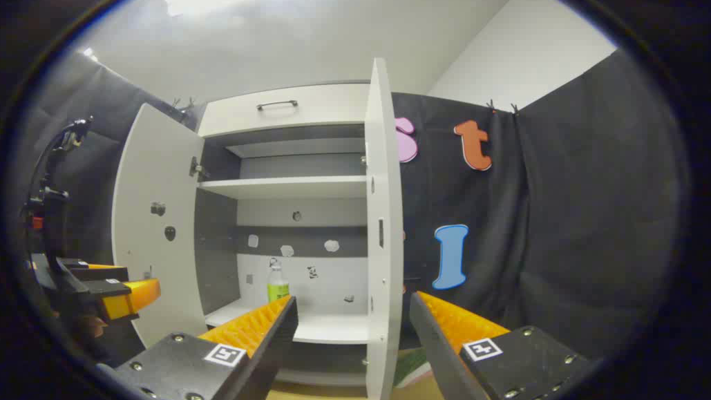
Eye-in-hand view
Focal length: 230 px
Looking at this photo, what's the depth of point [184, 314]? Give it in centimetres. -> approx. 35.3cm
Which is more close to camera, point [427, 90] or point [506, 86]? -> point [506, 86]
Estimate how far from the lens point [206, 258] is. Give it in centimetres. -> approx. 52.3cm
What's the range from the camera to point [363, 195]? Give it in centimetres. -> approx. 71.8cm
